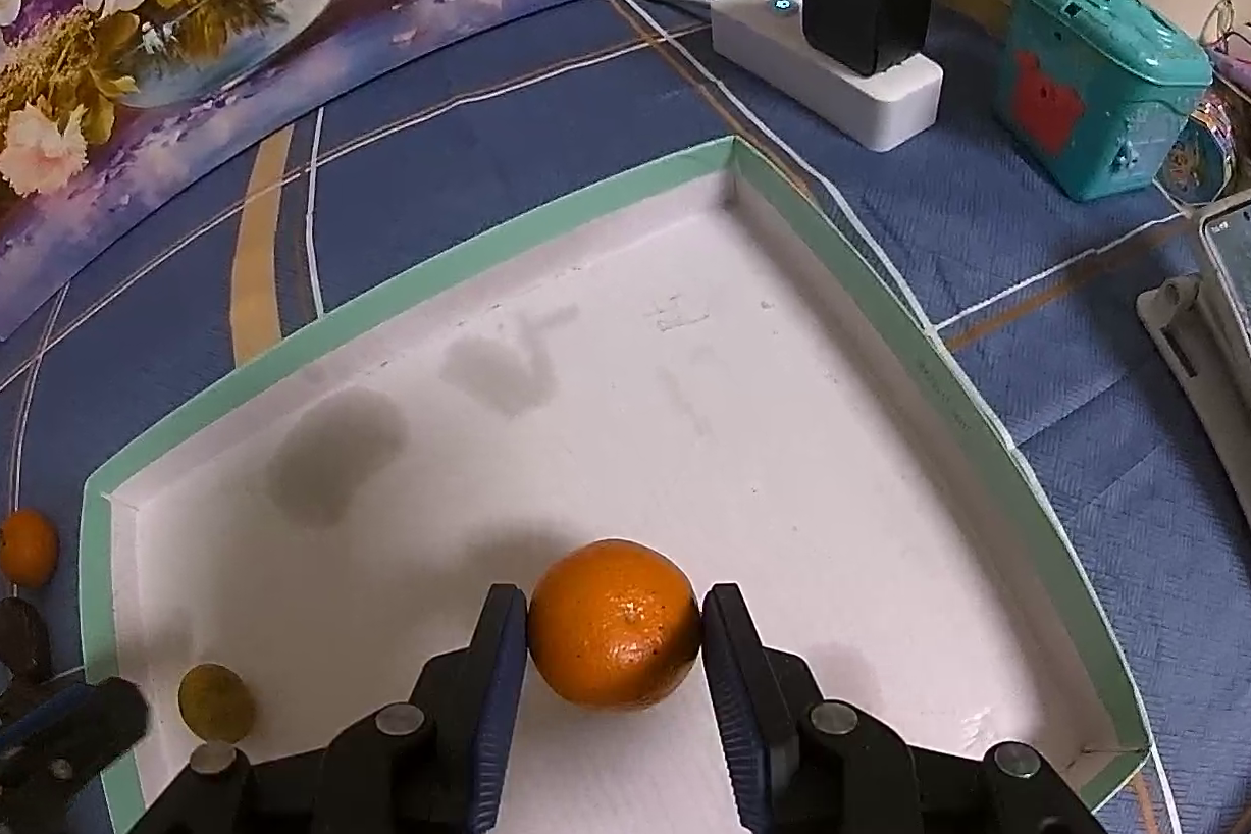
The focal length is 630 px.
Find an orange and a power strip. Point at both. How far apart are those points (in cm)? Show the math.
Orange: pixel (617, 624), depth ≈ 11.1 cm
Power strip: pixel (832, 90), depth ≈ 22.3 cm
Offset in the image plane ≈ 20.4 cm
Depth offset = 22.3 - 11.1 = 11.2 cm
Distance = √(offset in the image plane² + depth offset²) = √(20.4² + 11.2²) = 23.3 cm
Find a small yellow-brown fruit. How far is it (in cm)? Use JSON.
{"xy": [214, 700], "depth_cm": 15.9}
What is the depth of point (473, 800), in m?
0.067
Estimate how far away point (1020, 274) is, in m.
0.188
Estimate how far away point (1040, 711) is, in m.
0.131
